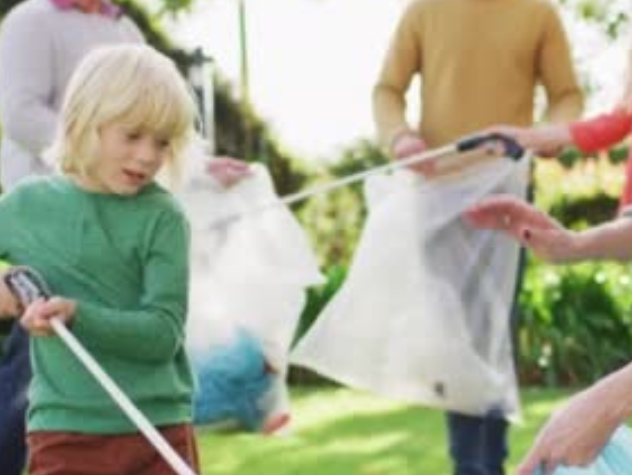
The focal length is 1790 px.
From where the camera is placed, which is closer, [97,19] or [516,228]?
[516,228]

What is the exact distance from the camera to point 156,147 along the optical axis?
2.94 m

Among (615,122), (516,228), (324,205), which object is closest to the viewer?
(516,228)

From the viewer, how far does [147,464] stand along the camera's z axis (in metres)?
2.88

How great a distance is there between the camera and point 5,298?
272 centimetres

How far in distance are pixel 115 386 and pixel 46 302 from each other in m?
0.17

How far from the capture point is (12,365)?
4.06 m

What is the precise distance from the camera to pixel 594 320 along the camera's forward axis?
7.61m

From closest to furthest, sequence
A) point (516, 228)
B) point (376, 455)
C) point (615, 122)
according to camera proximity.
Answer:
point (516, 228) → point (615, 122) → point (376, 455)

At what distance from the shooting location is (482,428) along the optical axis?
14.5 ft

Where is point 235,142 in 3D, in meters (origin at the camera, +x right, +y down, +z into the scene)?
(-0.62, -0.73, 13.89)

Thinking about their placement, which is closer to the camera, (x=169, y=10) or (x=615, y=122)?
(x=615, y=122)

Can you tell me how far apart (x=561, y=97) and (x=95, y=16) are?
3.86 ft

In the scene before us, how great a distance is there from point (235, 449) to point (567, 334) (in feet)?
7.23

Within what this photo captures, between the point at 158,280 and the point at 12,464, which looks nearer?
the point at 158,280

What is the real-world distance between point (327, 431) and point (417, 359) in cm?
214

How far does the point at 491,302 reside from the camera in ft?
14.1

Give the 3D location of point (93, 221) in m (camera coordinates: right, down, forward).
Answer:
(-0.36, -0.03, 2.91)

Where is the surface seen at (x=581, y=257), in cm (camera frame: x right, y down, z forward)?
(39, 3, 264)

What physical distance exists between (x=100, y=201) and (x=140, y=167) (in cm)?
9

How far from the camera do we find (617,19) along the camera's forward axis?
10.7 m

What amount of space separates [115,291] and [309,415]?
3899mm

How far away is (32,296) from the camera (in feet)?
8.88
